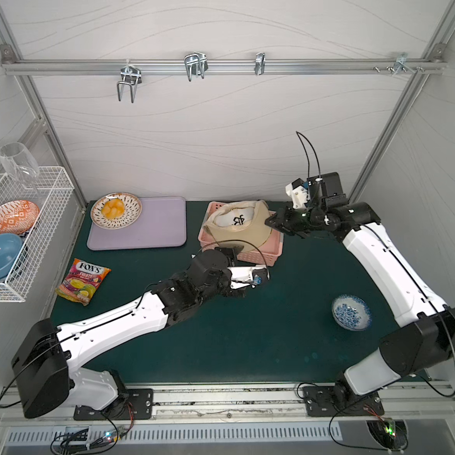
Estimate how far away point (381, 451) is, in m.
0.693
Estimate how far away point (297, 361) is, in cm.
82.5
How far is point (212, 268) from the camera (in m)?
0.547
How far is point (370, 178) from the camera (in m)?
1.137
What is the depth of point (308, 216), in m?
0.652
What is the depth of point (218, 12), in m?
0.743
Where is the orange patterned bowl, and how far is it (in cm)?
(17, 216), 72.6 cm
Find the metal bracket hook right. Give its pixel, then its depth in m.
(401, 62), 0.780 m
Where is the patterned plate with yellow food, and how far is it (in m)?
(111, 210), 1.155 m
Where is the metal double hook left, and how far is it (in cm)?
(132, 75), 79.8 cm
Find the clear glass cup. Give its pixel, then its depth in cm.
(24, 169), 70.0 cm
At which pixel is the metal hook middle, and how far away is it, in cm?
(200, 63), 76.8 cm
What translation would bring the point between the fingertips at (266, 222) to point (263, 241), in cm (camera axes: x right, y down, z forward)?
-1.2, 5.2, -2.7
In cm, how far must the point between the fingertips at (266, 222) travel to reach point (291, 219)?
10.9
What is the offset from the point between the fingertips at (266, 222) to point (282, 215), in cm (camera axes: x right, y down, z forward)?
1.7, -1.4, -10.8
